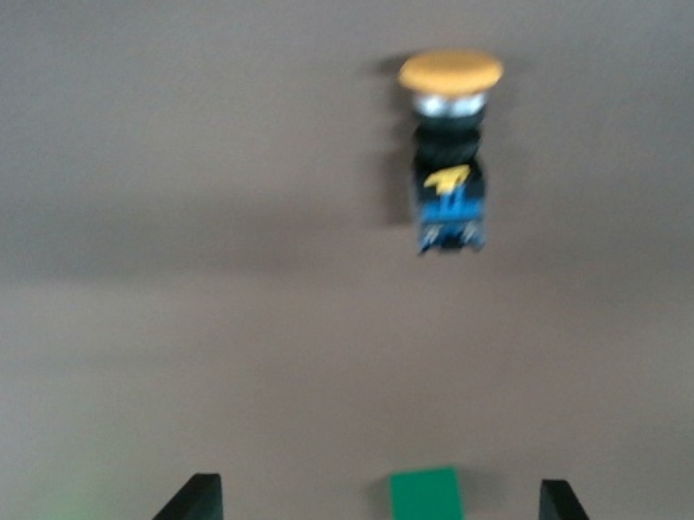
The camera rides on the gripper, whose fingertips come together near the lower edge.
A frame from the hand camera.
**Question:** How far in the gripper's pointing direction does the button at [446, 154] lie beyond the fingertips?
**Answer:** 6.5 cm

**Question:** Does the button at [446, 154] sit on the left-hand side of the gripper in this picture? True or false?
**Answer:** False

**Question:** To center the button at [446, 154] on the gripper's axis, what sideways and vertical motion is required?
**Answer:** Right by 2.3 cm, up by 11.8 cm

